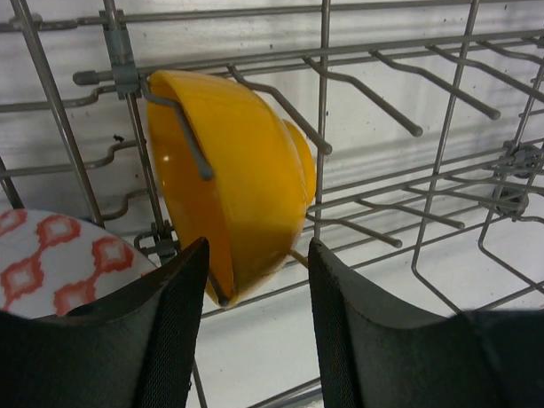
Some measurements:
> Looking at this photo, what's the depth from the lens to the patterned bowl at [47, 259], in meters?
0.133
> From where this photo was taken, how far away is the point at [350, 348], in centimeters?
7.6
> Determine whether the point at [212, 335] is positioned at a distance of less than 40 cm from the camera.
Yep.
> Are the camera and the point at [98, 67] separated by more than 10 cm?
Yep.
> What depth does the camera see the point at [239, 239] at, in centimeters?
12.9
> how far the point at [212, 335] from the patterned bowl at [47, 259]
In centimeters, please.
20.9
